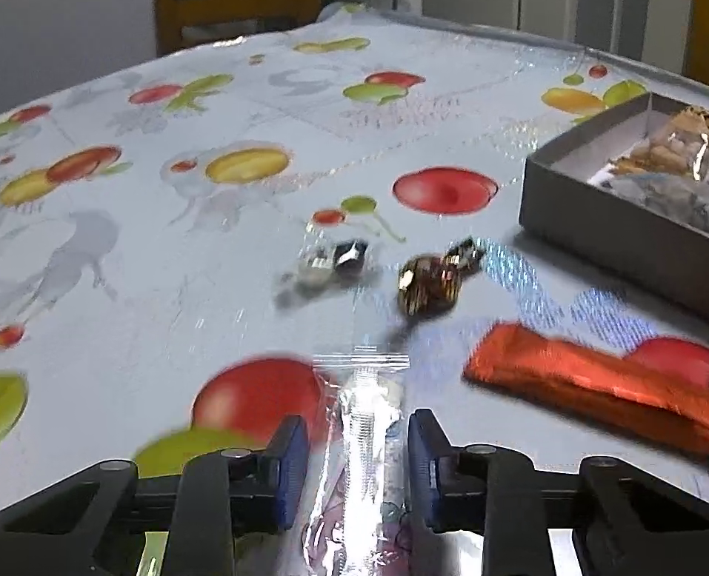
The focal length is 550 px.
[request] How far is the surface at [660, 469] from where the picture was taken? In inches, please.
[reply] ~6.1 in
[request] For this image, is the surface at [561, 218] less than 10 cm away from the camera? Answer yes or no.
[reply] no
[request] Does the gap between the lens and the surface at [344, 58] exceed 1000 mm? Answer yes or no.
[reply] no
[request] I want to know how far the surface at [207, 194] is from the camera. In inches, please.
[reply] ~12.6 in
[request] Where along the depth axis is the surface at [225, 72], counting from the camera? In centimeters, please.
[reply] ~54.2 cm
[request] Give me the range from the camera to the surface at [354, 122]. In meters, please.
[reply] ~0.399 m
